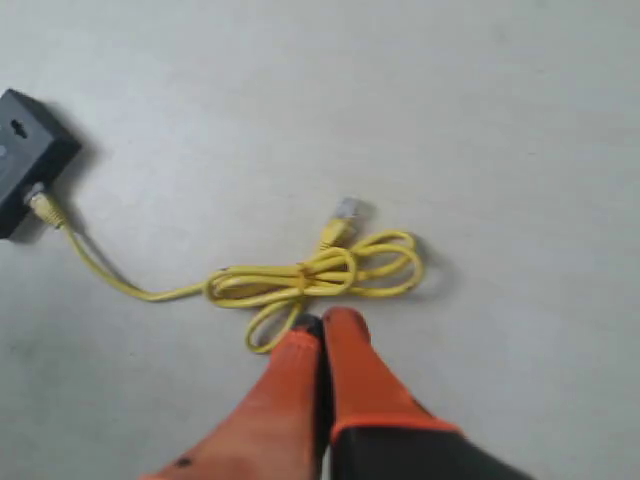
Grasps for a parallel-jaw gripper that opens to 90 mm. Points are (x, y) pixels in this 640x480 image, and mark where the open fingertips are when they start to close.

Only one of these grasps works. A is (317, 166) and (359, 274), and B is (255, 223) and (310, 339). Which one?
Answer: B

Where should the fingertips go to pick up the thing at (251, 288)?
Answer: [[295, 234], [332, 317]]

